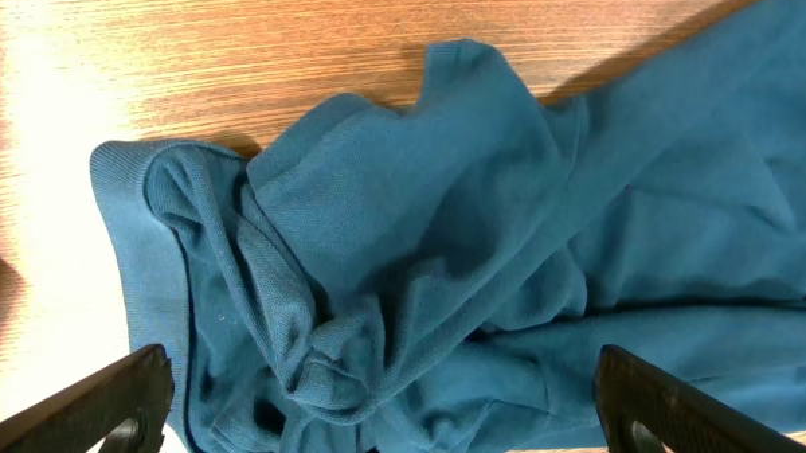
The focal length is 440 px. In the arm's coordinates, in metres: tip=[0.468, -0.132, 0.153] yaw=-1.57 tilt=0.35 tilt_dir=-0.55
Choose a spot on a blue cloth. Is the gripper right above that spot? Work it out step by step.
Blue cloth: pixel (387, 278)
Spot straight below the gripper: (340, 250)
Offset right in the image ≈ 0.023 m
Offset up in the image ≈ -0.015 m
Image right, in the arm's axes = (cos(yaw), sin(yaw)) = (cos(-1.57), sin(-1.57)) = (0.001, -1.000)
Image up, in the arm's axes = (-sin(yaw), cos(yaw)) = (1.000, 0.001)
Move = offset right * image right + offset up * image up = 0.023 * (0.001, -1.000) + (-0.015) * (1.000, 0.001) = (-0.015, -0.023) m
Target = tip + move = (0.468, -0.132) + (-0.015, -0.023) = (0.453, -0.155) m
Distance to move = sqrt((-0.015)^2 + (-0.023)^2) = 0.027 m
Lined up (within 0.02 m)? 0.027 >= 0.02, so no
